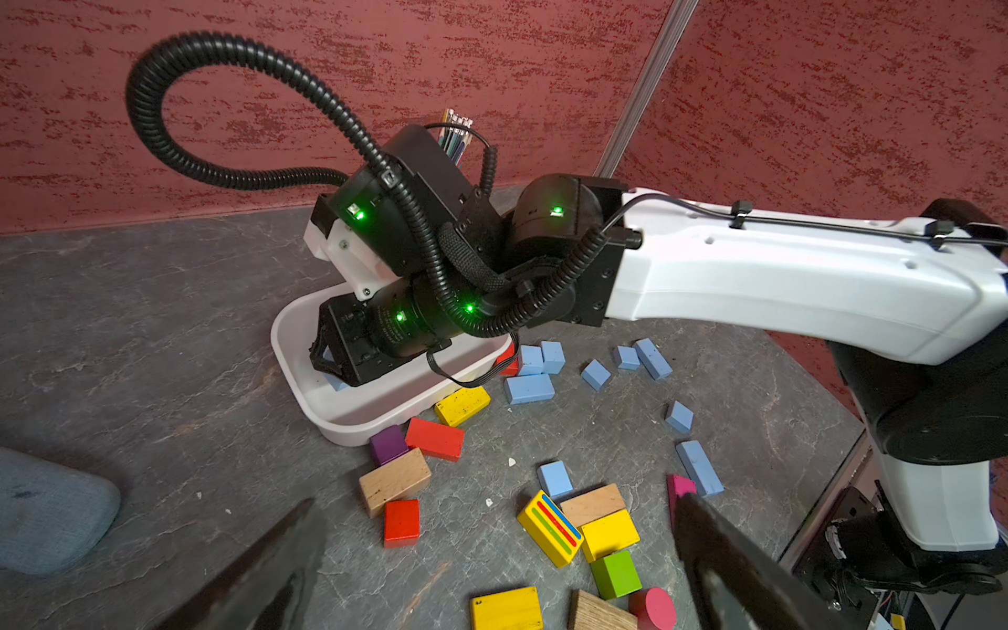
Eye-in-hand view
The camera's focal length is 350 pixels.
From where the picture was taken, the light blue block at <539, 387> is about 45 centimetres away.
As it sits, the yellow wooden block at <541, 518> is 3 centimetres tall.
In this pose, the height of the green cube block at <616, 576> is 3 centimetres.
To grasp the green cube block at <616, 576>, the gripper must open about 4 centimetres.
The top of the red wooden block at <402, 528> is 3 centimetres above the table.
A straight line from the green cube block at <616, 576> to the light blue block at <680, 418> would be 23 centimetres long.
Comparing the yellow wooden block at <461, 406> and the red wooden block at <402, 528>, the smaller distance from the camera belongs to the red wooden block.
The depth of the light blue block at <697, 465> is 44 centimetres.
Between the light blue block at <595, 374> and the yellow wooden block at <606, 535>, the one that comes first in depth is the yellow wooden block.
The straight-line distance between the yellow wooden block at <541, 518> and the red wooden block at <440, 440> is 12 centimetres.
